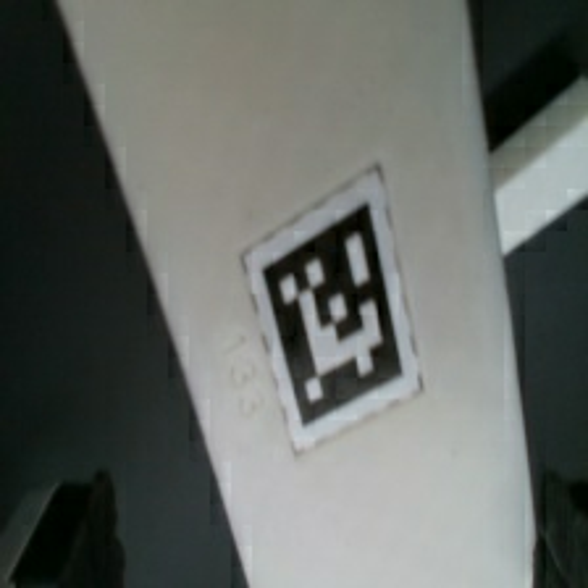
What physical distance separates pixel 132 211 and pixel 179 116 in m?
0.013

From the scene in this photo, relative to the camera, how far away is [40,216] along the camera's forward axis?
273 millimetres

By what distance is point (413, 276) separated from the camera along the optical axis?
0.069 meters

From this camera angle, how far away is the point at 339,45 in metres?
0.063

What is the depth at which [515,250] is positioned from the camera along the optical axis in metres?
0.244

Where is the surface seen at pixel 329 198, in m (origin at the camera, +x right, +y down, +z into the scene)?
(0.005, -0.008, 0.067)

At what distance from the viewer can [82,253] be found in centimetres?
27.6

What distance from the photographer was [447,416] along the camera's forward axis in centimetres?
7.3

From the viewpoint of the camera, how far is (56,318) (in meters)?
0.290

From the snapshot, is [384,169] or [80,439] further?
[80,439]

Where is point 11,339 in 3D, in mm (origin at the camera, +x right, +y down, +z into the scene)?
(-205, 20, 297)

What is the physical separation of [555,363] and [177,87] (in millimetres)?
266

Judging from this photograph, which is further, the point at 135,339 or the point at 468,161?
the point at 135,339

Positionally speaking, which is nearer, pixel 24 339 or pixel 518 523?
pixel 518 523

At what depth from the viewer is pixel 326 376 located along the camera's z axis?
74 mm

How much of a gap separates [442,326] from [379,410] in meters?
0.014

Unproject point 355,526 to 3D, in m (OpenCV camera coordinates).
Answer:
(0.011, 0.025, 0.079)

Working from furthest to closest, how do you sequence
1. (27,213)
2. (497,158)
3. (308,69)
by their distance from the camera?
(27,213) → (497,158) → (308,69)

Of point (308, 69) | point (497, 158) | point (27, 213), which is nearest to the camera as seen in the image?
point (308, 69)

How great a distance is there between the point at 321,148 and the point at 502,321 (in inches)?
1.35

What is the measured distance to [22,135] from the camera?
261 mm

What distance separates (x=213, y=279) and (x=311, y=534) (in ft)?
0.110

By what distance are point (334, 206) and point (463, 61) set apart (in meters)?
0.022
